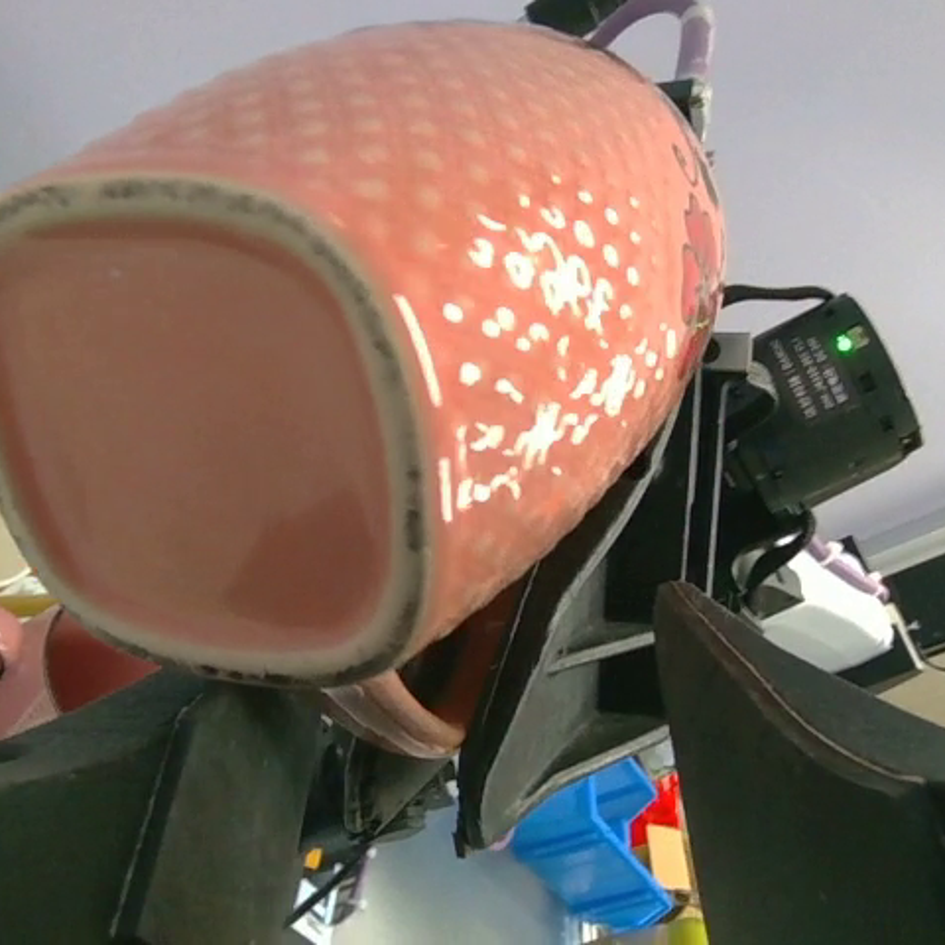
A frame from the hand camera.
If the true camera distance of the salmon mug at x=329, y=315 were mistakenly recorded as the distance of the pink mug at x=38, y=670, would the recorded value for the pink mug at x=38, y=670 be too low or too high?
Too low
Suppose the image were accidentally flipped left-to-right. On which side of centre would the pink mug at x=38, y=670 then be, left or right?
Right
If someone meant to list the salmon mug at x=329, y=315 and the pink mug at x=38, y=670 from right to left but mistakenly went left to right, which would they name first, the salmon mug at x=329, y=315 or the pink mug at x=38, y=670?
The pink mug
